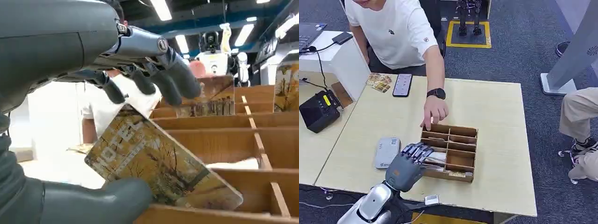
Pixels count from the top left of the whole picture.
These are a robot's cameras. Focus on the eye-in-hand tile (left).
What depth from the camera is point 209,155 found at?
0.147m

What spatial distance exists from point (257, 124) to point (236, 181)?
0.211ft

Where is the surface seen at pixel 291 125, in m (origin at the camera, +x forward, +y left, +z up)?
(0.143, -0.103, -0.010)

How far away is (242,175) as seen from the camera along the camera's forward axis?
0.104 metres

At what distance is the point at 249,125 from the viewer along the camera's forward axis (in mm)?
151

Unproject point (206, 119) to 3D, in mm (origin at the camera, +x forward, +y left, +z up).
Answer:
(162, -46, -6)

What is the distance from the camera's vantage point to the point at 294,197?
9.7 cm

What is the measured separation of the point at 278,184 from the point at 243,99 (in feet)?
0.314

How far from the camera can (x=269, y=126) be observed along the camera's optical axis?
148 millimetres

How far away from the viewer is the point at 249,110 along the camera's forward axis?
16.0 centimetres

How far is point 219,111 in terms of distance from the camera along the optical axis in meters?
0.163

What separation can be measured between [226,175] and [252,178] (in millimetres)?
13

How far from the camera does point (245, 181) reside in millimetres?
104
